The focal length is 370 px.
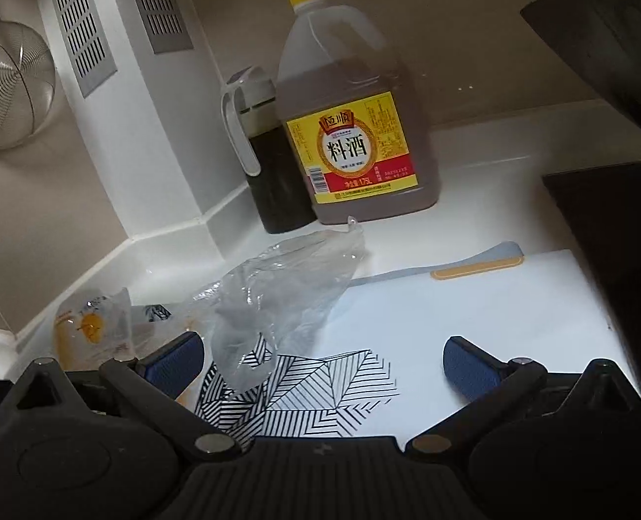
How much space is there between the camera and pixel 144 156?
15.71 inches

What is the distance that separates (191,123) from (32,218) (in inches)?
9.19

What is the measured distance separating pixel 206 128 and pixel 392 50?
0.250 meters

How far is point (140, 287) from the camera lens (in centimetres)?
45.2

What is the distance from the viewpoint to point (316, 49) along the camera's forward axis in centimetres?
32.0

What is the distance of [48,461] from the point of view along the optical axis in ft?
0.135

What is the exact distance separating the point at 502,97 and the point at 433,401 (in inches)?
15.41

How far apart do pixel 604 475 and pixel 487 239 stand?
263 mm

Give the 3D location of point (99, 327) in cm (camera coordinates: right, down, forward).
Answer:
(-16.7, 5.2, 24.1)

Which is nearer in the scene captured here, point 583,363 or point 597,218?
point 583,363

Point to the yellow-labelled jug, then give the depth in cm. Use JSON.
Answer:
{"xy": [357, 134], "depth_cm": 33.8}

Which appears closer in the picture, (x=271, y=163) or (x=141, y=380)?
(x=141, y=380)

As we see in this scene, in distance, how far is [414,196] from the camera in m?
0.359

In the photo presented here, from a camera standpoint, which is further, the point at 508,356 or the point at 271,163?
the point at 271,163

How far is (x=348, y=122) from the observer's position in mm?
335

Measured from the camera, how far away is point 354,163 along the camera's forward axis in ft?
1.165

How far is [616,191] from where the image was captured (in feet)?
0.815

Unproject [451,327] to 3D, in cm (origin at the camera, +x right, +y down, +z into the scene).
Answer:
(6.7, 3.5, 17.8)
